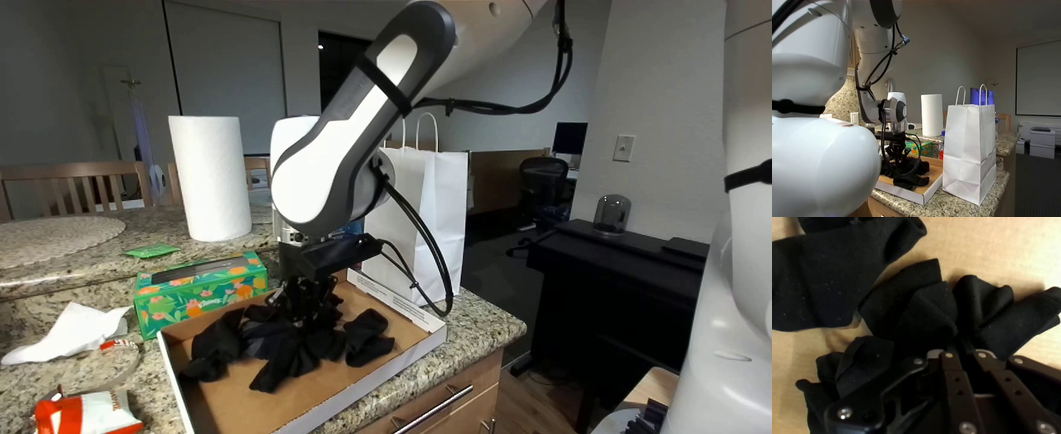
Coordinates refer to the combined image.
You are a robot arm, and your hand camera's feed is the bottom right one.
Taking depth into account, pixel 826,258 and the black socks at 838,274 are 14 millimeters apart.
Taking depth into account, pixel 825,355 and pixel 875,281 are 86 millimeters apart.
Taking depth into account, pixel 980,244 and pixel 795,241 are 141 millimeters apart.
